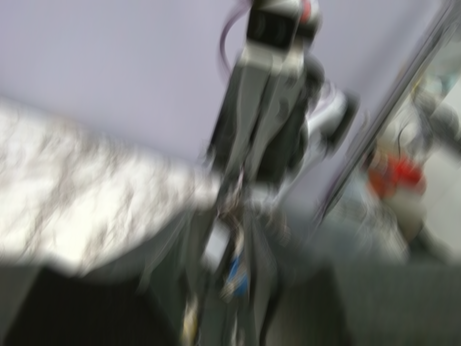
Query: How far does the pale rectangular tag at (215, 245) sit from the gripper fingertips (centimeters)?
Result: About 4 cm.
